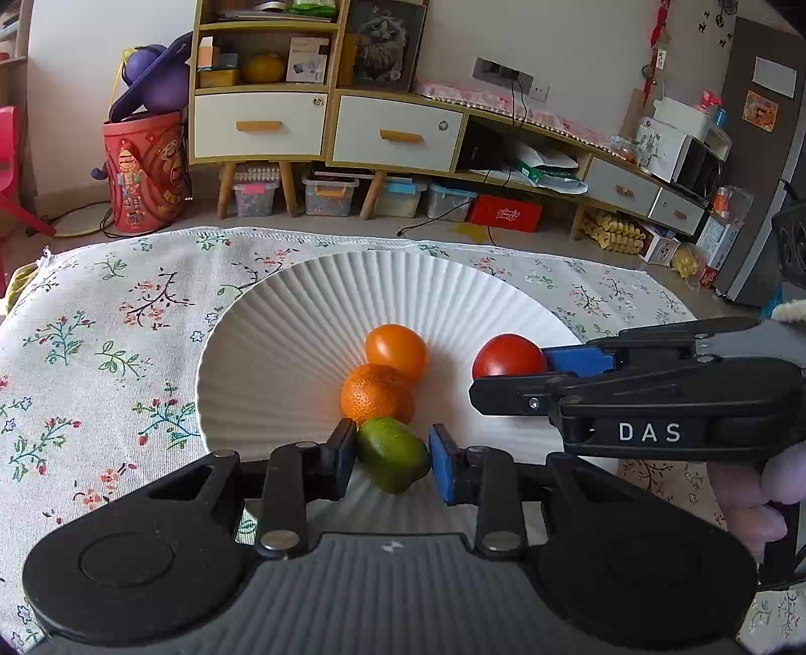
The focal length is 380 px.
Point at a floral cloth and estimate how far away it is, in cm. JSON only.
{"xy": [101, 328], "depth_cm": 19.2}
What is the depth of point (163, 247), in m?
0.251
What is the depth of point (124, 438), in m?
0.150
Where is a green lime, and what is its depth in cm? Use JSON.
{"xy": [393, 454], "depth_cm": 14.1}
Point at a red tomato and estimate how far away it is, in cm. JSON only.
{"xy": [509, 356], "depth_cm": 17.1}
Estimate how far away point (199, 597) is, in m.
0.041
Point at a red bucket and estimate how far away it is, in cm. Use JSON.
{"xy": [144, 172], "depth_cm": 79.1}
